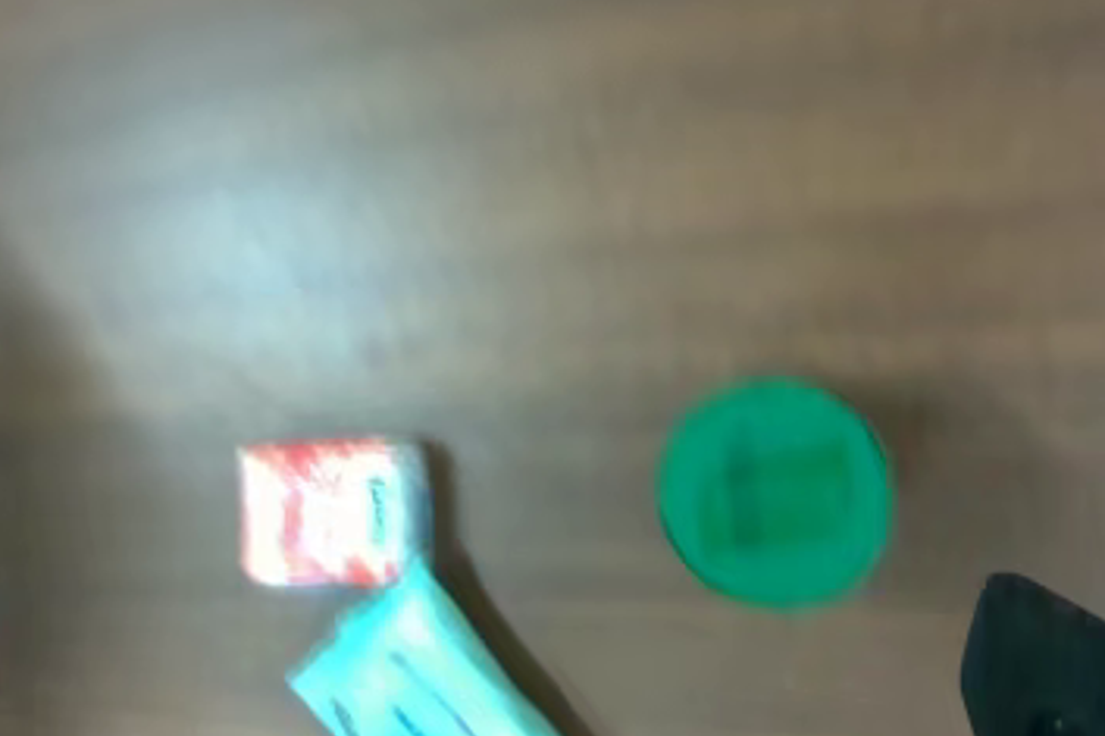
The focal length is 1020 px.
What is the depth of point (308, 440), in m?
0.441
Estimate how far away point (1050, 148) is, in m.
0.350
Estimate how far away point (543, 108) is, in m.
0.420
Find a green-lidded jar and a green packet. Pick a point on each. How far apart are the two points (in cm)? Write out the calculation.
Green-lidded jar: at (774, 471), depth ≈ 29.1 cm
Green packet: at (405, 687), depth ≈ 37.8 cm
Difference in the image plane ≈ 15.0 cm
Depth difference = 37.8 − 29.1 = 8.7 cm
Total distance = √(difference in the image plane² + depth difference²) = √(15.0² + 8.7²) = 17.3 cm
